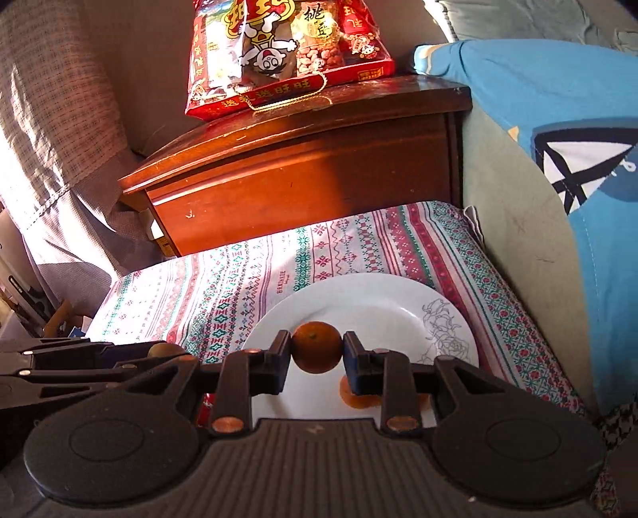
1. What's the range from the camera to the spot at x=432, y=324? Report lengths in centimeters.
24.0 cm
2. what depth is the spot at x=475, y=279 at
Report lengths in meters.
0.262 m
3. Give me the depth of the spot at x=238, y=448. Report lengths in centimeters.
4.8 cm
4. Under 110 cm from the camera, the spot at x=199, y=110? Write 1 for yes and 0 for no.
1
